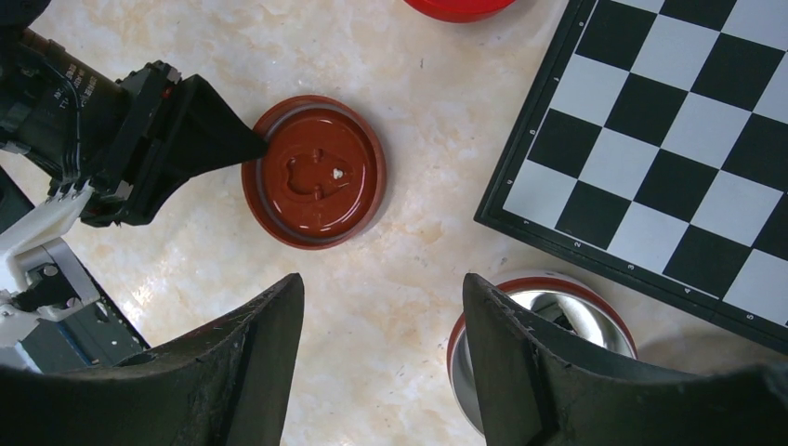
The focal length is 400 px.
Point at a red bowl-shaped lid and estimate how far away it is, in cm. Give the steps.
Pixel: (316, 181)
Opposite edges: (292, 245), (337, 102)
Size in pixels = sqrt((337 - 292)^2 + (245 - 102)^2) = 150 px
Real size: about 11.6 cm
Depth = focal length * real size / size in pixels = 400 * 11.6 / 150 = 30.9 cm
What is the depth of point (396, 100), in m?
0.30
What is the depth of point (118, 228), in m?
0.38
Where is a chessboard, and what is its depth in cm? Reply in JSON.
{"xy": [638, 185], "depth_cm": 25.0}
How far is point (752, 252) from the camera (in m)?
0.24
